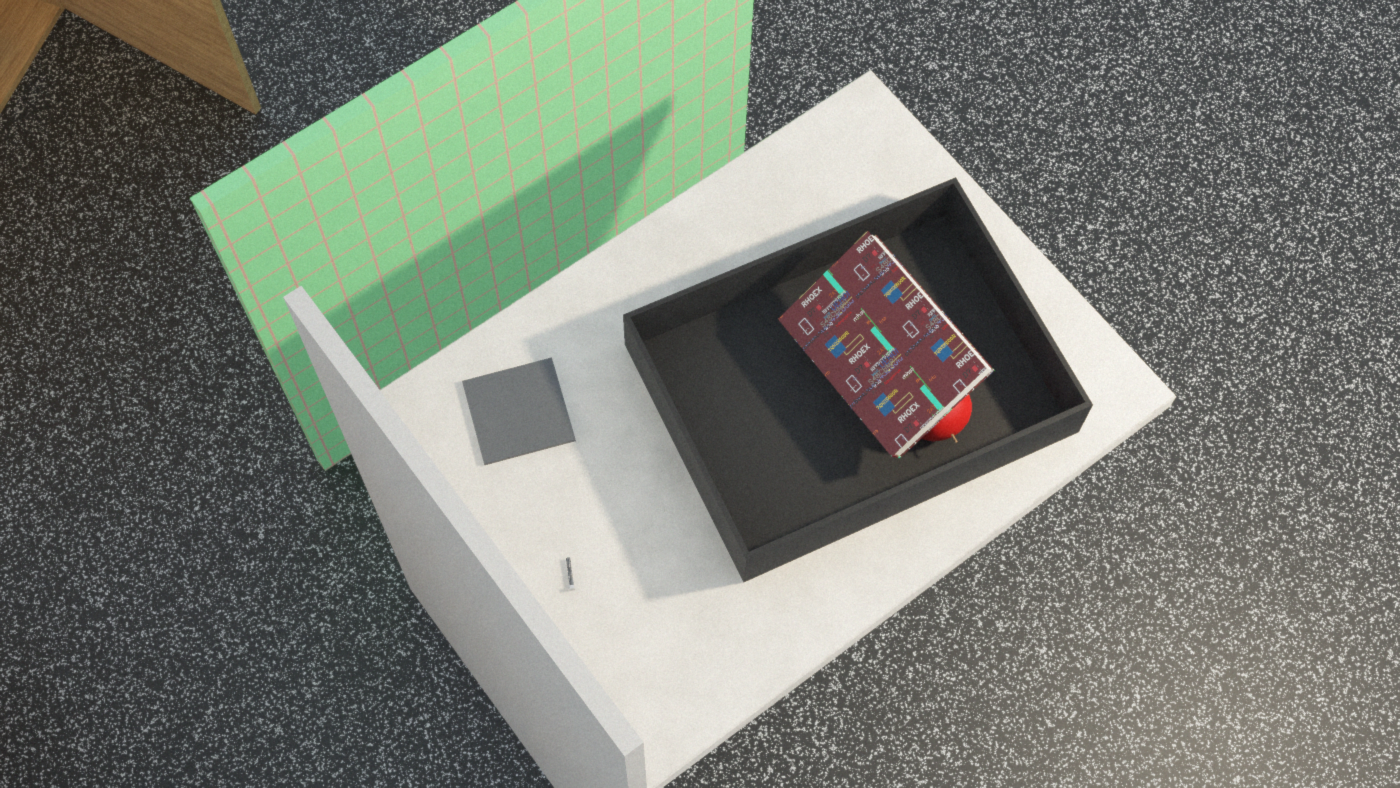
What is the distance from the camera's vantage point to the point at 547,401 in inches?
77.73

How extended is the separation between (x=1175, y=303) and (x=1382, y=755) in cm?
70.9

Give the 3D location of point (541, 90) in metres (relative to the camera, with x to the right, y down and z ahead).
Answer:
(-0.189, -0.361, 2.187)

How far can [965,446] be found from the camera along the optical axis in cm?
196.1

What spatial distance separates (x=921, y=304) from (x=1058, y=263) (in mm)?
934

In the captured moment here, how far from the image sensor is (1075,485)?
2.62m

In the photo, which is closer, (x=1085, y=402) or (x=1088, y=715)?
(x=1085, y=402)

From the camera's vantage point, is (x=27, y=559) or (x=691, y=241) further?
(x=27, y=559)

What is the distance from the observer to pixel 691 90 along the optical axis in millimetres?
2432

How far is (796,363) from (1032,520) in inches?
28.93

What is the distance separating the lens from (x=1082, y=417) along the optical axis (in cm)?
192.7

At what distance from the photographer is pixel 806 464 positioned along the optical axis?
195.1cm

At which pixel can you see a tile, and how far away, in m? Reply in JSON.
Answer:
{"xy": [518, 411], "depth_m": 1.969}

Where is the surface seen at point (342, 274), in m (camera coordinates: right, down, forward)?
(-0.433, -0.145, 2.223)

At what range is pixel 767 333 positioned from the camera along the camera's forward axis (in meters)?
2.01

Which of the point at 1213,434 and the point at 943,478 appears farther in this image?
the point at 1213,434

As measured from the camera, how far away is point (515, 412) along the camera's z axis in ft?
6.46

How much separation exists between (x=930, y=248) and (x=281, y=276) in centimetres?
75.0
